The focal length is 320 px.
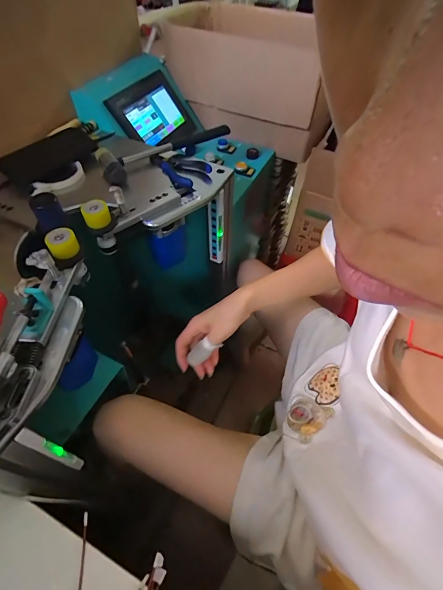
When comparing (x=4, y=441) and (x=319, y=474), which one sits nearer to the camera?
(x=4, y=441)

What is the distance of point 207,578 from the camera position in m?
0.822

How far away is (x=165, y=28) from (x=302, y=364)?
818mm

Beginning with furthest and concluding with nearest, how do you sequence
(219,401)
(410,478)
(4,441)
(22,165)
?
(219,401) > (22,165) > (4,441) > (410,478)

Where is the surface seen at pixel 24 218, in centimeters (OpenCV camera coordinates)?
(-29.5, -11.4, 47.4)

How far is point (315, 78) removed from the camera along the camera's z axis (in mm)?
663

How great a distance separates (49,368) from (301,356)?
442 mm

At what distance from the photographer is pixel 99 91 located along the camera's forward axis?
0.664 m

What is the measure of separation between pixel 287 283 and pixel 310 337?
194mm

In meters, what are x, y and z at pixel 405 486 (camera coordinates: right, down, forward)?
(0.120, 0.125, 0.206)

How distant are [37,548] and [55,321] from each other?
241 mm

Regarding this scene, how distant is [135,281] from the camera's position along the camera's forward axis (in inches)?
40.03

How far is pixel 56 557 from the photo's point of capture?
331mm

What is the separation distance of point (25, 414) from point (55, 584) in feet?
0.569

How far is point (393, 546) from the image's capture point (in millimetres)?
220

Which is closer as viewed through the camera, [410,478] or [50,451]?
[410,478]

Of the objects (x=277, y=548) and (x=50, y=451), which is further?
(x=277, y=548)

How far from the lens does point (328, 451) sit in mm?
373

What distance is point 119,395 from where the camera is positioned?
21.05 inches

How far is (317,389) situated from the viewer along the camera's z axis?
0.468 m

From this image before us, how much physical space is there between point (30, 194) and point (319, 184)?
1.901ft

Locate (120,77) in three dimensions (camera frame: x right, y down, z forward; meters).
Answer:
(-0.222, -0.480, 0.698)

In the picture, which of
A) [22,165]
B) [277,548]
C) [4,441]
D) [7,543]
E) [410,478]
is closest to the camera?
[410,478]
